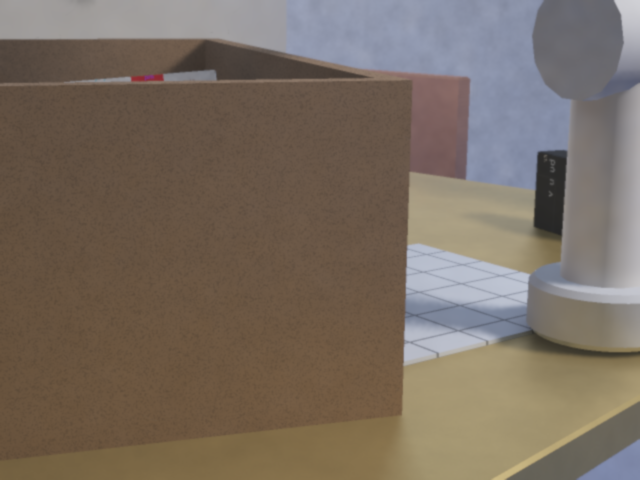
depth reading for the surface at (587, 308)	66.9cm
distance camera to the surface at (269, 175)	52.9cm
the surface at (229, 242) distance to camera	52.9cm
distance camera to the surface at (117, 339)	52.2cm
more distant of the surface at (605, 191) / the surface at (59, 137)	the surface at (605, 191)
